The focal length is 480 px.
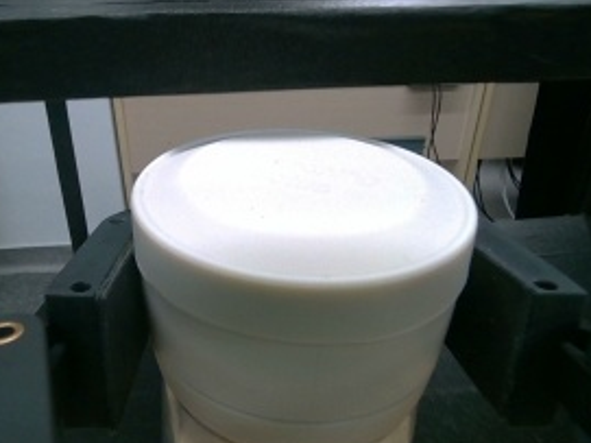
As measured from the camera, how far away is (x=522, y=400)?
80 millimetres

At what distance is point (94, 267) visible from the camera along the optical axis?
2.87 inches

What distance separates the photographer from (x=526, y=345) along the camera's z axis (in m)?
0.077

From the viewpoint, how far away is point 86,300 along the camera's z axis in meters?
0.066

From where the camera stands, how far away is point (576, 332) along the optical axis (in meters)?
0.077

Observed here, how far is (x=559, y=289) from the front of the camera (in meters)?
0.075

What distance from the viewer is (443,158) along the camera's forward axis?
5.069 ft

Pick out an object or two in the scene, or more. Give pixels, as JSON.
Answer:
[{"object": "top board", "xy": [234, 40]}, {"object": "flat lid", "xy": [302, 284]}]

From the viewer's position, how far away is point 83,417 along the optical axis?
72mm
